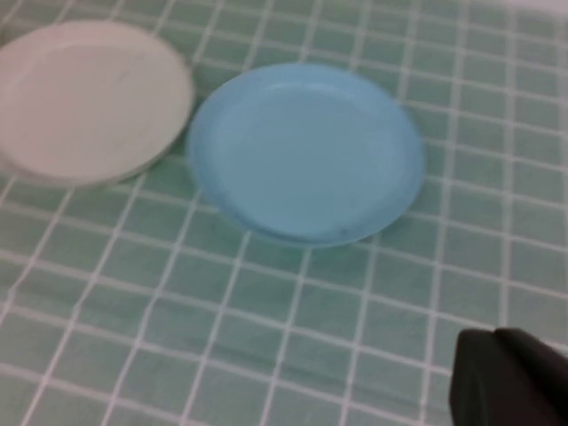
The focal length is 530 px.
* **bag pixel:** Not in the image.
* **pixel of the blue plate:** 306,152
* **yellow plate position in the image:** Not in frame.
